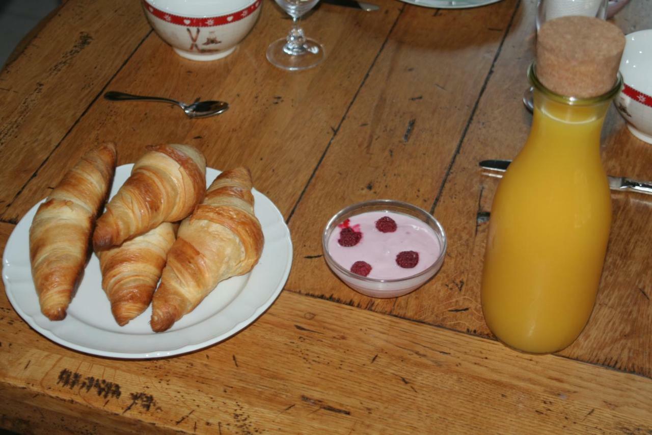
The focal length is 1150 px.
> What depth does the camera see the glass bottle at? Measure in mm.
~899 mm
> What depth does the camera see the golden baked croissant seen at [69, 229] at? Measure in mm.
~1001 mm
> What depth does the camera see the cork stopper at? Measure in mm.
~809 mm
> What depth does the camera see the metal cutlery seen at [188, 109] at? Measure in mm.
~1236 mm
